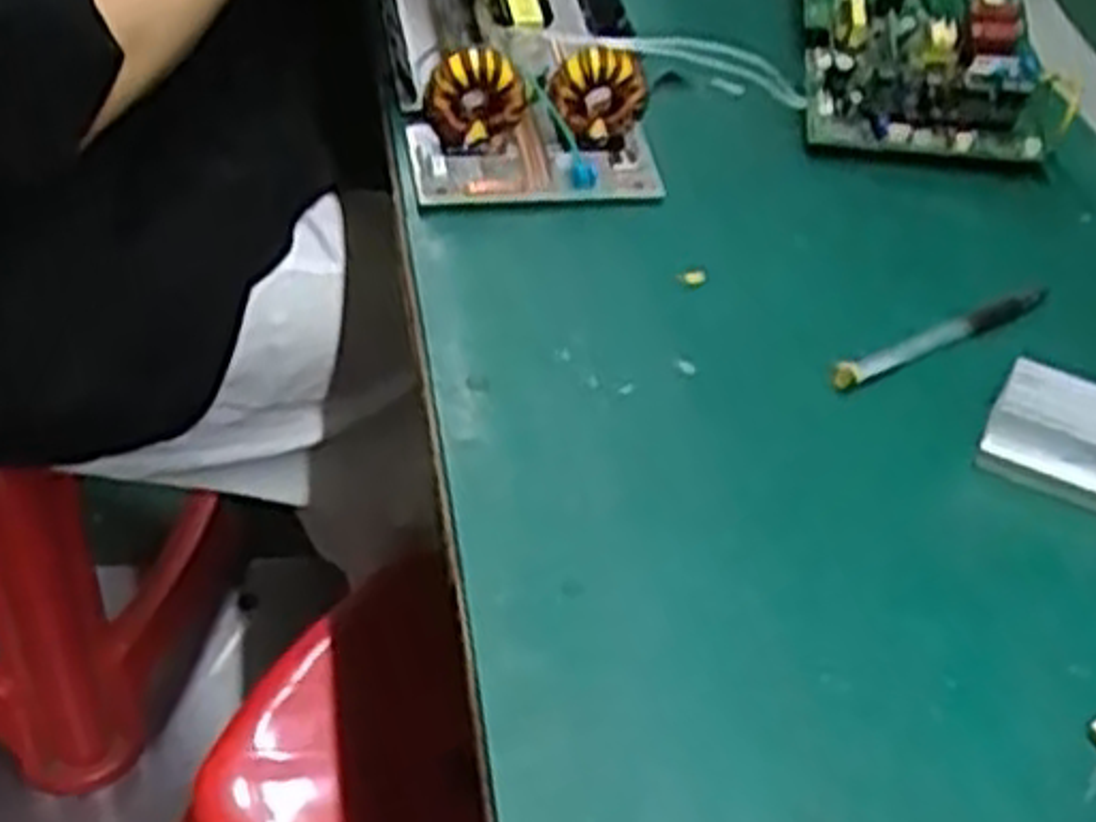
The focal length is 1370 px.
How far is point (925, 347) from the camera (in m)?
0.646
